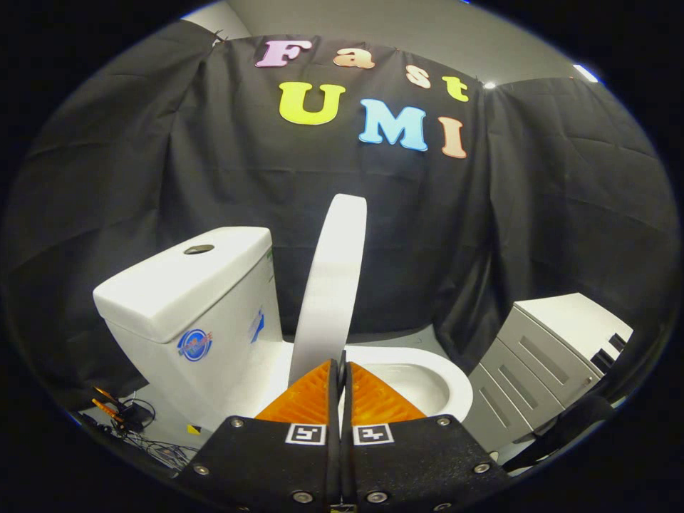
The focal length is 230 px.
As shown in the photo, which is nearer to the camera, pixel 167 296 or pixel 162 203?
pixel 167 296

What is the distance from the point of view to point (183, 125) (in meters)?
0.723

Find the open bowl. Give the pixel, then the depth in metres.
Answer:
(430, 377), 0.478 metres

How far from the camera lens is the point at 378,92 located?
0.914 meters

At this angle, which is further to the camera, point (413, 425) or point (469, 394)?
point (469, 394)

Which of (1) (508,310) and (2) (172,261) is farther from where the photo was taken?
(1) (508,310)

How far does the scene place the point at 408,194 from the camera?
3.436 ft

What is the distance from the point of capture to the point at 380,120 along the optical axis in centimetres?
94.6

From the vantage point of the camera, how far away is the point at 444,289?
1252 mm

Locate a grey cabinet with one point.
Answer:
(544,349)

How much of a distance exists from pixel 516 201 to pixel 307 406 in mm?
1249

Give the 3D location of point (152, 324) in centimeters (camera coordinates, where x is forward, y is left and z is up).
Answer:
(13.0, 14.9, -5.9)

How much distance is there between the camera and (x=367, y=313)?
1.182 m

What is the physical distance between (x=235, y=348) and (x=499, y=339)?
62.9cm

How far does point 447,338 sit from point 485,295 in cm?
38.1

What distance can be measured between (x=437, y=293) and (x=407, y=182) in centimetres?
71.9

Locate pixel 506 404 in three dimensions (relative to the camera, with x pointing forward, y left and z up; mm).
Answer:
(370, -434, -440)

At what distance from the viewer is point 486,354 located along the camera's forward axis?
0.537 metres

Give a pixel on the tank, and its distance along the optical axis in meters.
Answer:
[196, 285], 0.188 meters

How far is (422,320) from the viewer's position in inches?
50.75

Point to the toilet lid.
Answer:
(333, 285)
